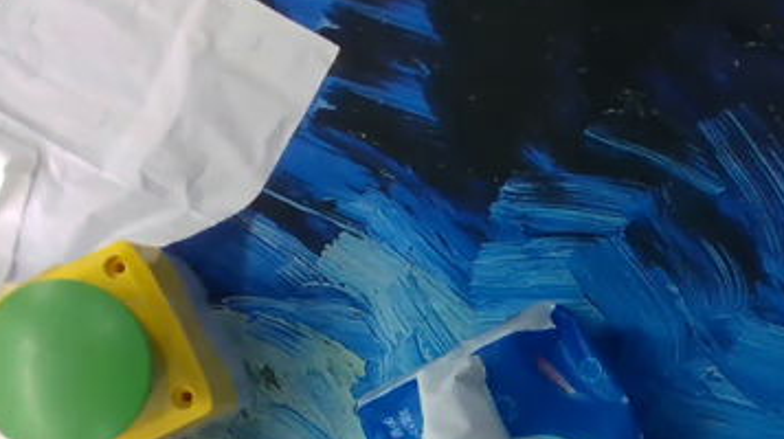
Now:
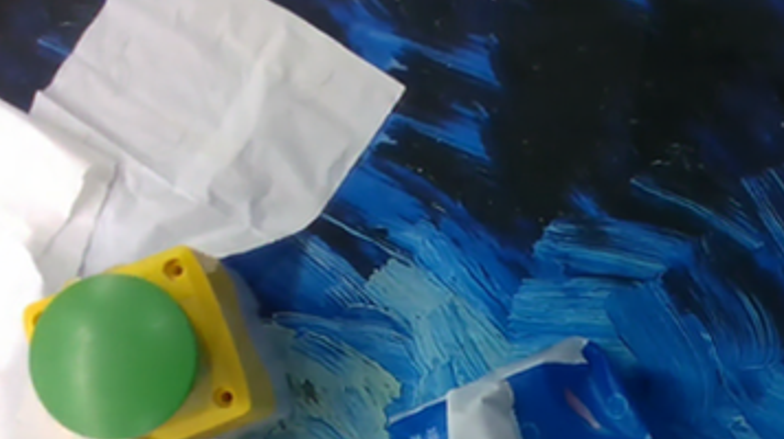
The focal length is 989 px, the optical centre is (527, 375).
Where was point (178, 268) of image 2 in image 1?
[120, 265]
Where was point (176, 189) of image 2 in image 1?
[105, 175]
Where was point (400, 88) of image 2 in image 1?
[335, 49]
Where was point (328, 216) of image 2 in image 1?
[271, 191]
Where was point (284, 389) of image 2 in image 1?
[243, 377]
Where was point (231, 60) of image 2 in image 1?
[150, 30]
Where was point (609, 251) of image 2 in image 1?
[568, 208]
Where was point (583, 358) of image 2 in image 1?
[552, 323]
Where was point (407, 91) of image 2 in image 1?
[342, 51]
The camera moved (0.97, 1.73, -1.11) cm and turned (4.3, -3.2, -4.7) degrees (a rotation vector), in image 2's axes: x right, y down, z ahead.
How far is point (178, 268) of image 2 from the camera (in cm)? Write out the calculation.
Same point in image 1: (120, 265)
Lens distortion: small
Without the rotation = (120, 265) rotated by (-4.3, 3.2, 4.7) degrees = (193, 311)
Shift in y = 311 - 268 = 43 px
Pixels from centre = 311 - 375 = -64 px
Depth = (focal length * move down - pixels from centre * move ahead) / shift = (989 * 1.73 - (-64) * (-1.11)) / 43 = (1710.97 - 71.04) / 43 = 1639.93 / 43 = 38.1 cm
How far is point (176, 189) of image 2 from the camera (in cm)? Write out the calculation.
Same point in image 1: (105, 175)
Lens distortion: small
Without the rotation = (105, 175) rotated by (-4.3, 3.2, 4.7) degrees = (188, 224)
Shift in y = 224 - 189 = 35 px
Pixels from centre = 224 - 375 = -151 px
Depth = (focal length * move down - pixels from centre * move ahead) / shift = (989 * 1.73 - (-151) * (-1.11)) / 35 = (1710.97 - 167.61) / 35 = 1543.36 / 35 = 44.1 cm
